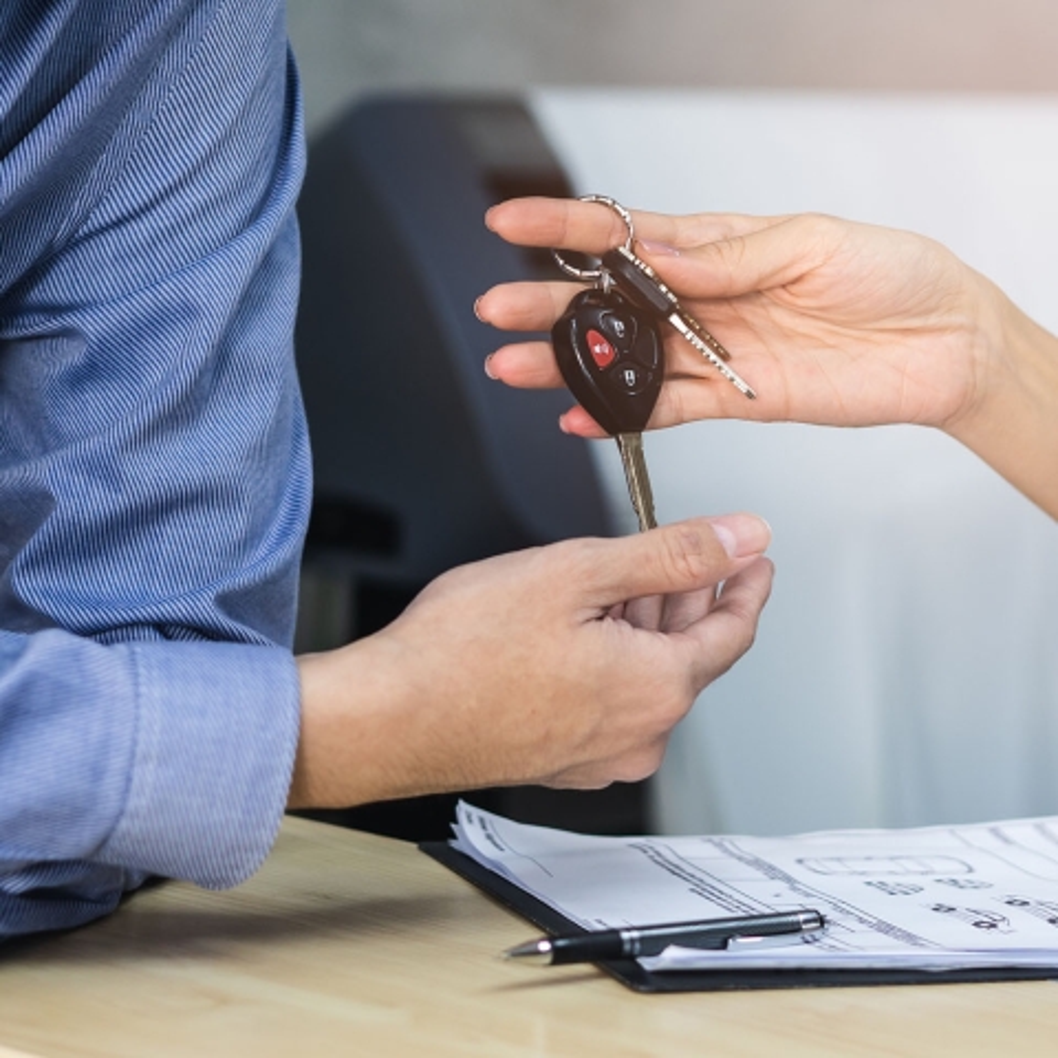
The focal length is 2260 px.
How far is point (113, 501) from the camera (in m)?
0.852
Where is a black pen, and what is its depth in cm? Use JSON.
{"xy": [673, 935], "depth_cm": 81.0}
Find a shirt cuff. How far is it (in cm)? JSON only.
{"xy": [208, 761], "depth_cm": 78.2}
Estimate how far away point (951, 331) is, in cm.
106.4
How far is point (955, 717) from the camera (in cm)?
120.5
